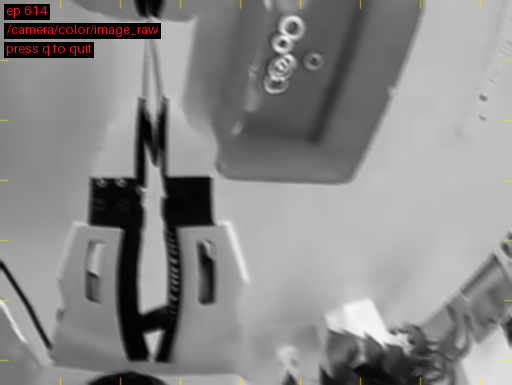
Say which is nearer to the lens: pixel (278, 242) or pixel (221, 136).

pixel (221, 136)

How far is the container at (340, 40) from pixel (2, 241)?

392 mm

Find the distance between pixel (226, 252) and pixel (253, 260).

288 mm

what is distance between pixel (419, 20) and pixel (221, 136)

170 mm

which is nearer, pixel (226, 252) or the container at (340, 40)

pixel (226, 252)

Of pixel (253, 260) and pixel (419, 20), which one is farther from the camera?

pixel (253, 260)

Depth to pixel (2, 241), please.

290 mm

